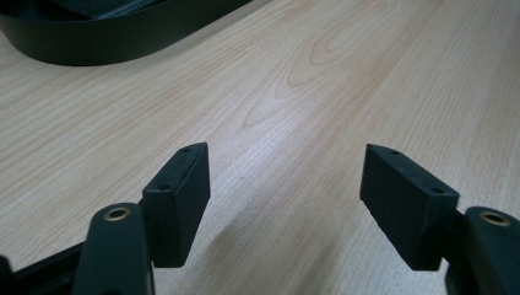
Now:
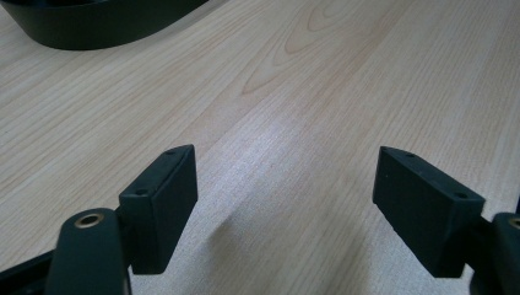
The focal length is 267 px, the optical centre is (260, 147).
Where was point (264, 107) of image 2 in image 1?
[266, 143]
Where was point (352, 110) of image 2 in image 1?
[356, 151]
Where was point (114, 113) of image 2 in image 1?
[104, 140]
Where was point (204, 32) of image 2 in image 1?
[204, 57]
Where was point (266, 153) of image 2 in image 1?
[268, 194]
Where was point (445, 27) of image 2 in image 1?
[443, 71]
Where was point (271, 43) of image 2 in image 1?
[274, 74]
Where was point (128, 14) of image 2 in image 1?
[126, 33]
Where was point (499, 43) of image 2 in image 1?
[494, 92]
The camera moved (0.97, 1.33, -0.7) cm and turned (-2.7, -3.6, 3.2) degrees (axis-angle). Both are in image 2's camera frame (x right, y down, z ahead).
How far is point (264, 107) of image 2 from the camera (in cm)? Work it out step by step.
Match in image 1: (266, 143)
Lens distortion: small
With the camera's turn undone = (266, 143) rotated by (2.7, 3.6, -3.2) degrees = (282, 130)
Disparity in y = 130 - 107 = 23 px
Pixels from centre = 130 - 147 = -17 px
Depth = (focal length × move down - pixels from centre × move ahead) / disparity = (267 × 1.33 - (-17) × (-0.7)) / 23 = (355.11 - 11.9) / 23 = 343.21 / 23 = 14.9 cm
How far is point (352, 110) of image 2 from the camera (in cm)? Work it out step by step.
Match in image 1: (356, 151)
Lens distortion: small
With the camera's turn undone = (356, 151) rotated by (2.7, 3.6, -3.2) degrees = (375, 132)
Disparity in x = 375 - 352 = 23 px
Pixels from centre = 375 - 260 = 115 px
Depth = (focal length × move right - pixels from centre × move ahead) / disparity = (267 × 0.97 - 115 × (-0.7)) / 23 = (258.99 - (-80.5)) / 23 = 339.49 / 23 = 14.8 cm
